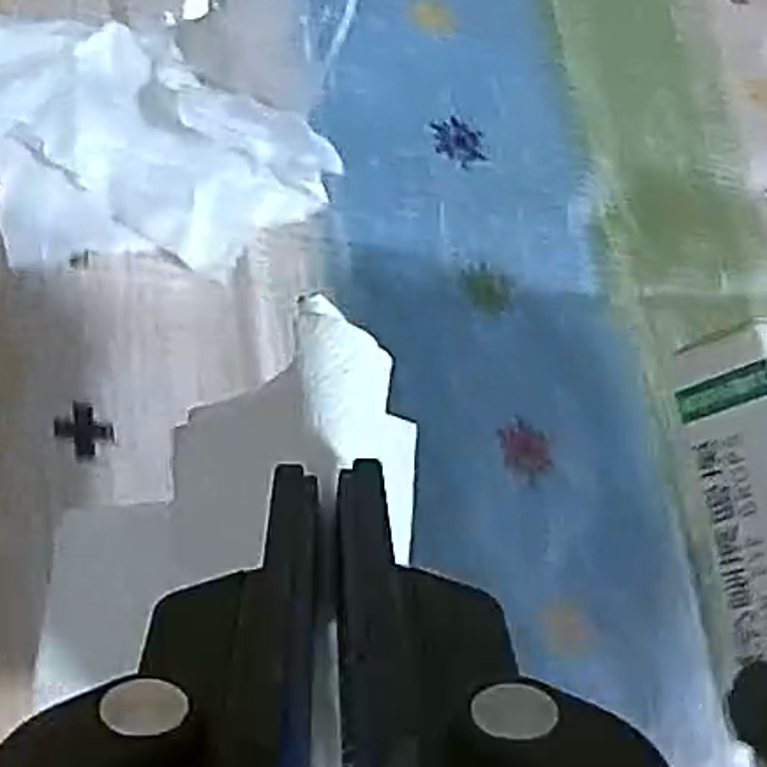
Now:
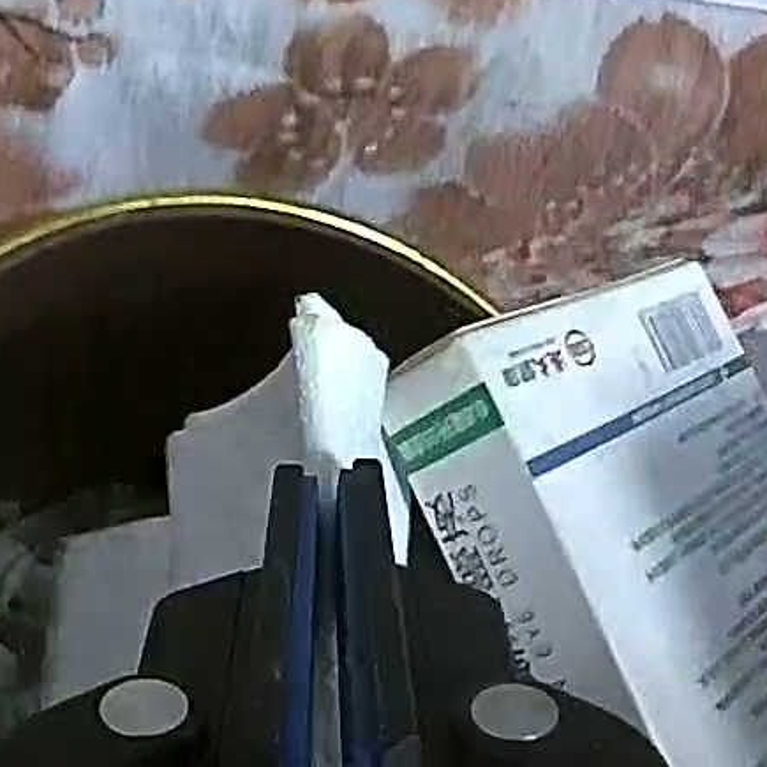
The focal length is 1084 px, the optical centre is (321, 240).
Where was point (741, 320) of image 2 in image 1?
out of view
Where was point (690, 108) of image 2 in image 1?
out of view
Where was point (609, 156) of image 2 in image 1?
out of view
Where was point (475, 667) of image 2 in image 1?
on the gripper
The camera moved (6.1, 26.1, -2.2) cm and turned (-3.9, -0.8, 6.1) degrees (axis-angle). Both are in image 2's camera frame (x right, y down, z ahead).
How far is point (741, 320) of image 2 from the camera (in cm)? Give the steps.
In image 1: out of view, so can't triangulate
Depth by eye ≈ 68.3 cm
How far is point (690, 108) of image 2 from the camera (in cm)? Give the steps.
In image 1: out of view, so can't triangulate
Depth by eye ≈ 40.5 cm
